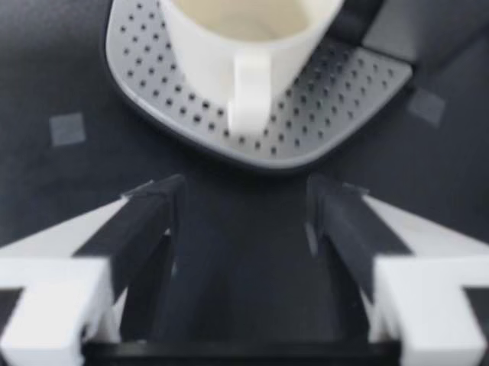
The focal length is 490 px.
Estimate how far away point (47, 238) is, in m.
0.08
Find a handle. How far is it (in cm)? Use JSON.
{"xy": [248, 95], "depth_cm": 19.5}
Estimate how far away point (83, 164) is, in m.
0.29
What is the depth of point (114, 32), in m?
0.27
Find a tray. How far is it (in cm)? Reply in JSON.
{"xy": [322, 114], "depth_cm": 27.2}
